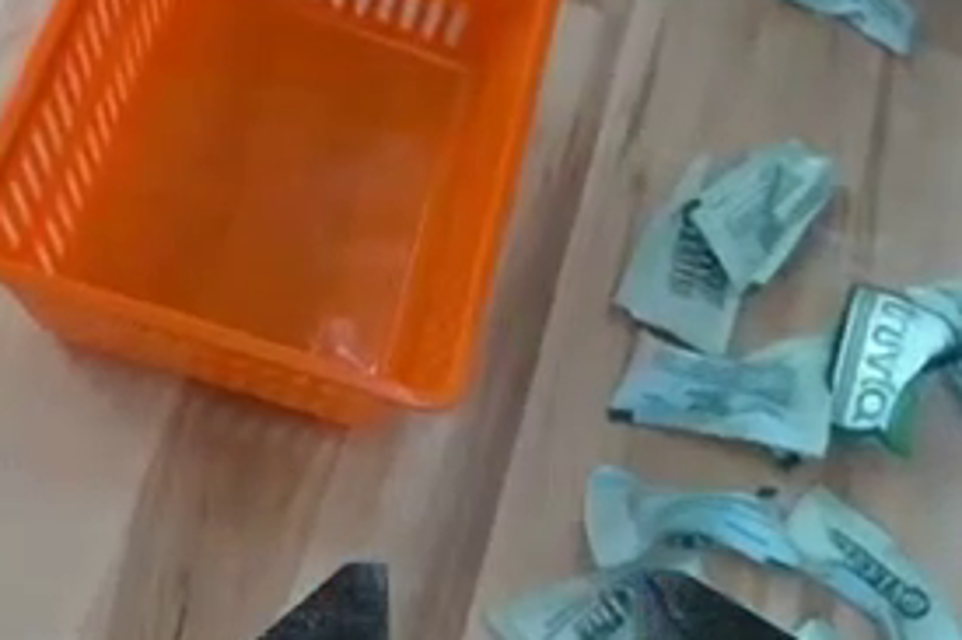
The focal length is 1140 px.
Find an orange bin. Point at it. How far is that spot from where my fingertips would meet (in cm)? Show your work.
Where the fingertips would meet: pixel (530, 634), depth ≈ 11.0 cm
Orange bin: pixel (243, 190), depth ≈ 31.0 cm
Ahead = object depth − fingertip depth = 31.0 − 11.0 = 20.0 cm
Right of the fingertips ≈ -6.0 cm
Down from the fingertips ≈ -8.6 cm
Distance = √(ahead² + right² + down²) = √(20.0² + (-6.0)² + (-8.6)²) = 22.6 cm
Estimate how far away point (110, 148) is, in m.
0.298
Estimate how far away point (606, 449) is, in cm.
30.8
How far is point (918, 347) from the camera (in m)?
0.320
